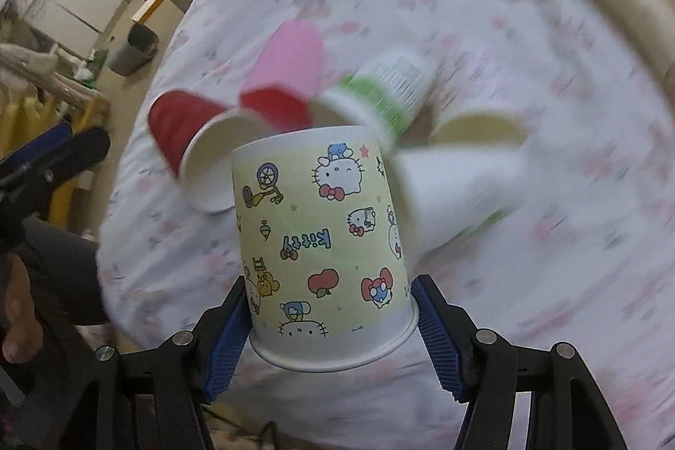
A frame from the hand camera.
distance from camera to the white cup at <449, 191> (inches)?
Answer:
6.0
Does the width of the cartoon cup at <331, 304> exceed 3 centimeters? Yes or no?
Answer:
yes
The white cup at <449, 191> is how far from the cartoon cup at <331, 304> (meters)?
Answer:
0.102
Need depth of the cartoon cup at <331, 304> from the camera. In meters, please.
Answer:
0.084
